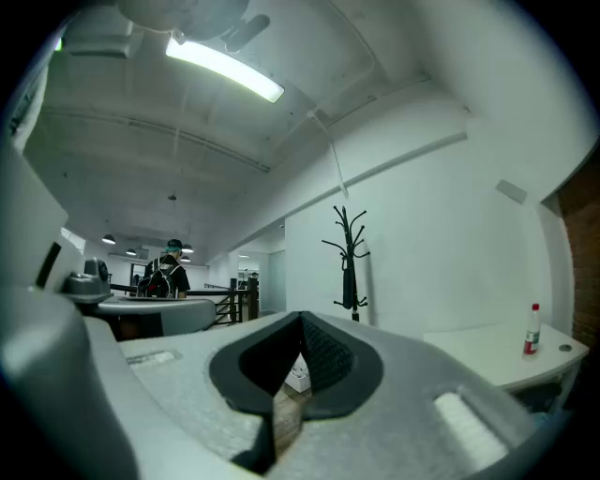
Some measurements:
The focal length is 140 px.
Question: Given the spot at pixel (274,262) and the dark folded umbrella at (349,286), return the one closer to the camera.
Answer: The dark folded umbrella at (349,286)

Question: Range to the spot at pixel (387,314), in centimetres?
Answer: 95 centimetres

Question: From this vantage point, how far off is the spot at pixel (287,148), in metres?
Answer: 2.41 metres

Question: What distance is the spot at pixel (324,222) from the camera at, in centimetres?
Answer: 161 centimetres

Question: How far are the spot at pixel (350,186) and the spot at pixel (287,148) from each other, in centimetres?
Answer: 170 centimetres

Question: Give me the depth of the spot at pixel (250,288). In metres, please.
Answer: 2.79 metres

